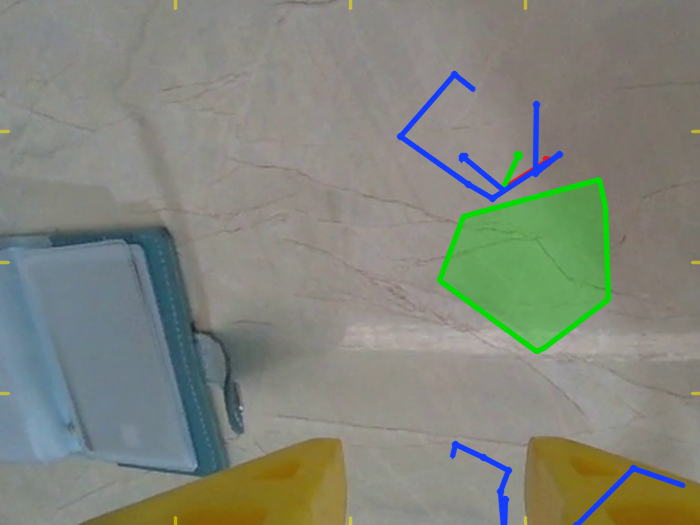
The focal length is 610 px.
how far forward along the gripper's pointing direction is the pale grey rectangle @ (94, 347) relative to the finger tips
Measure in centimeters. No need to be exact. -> 13 cm
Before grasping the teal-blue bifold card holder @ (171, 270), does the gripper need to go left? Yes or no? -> yes
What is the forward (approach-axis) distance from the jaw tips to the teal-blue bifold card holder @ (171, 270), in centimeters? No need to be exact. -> 12 cm
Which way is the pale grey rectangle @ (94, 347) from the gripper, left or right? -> left
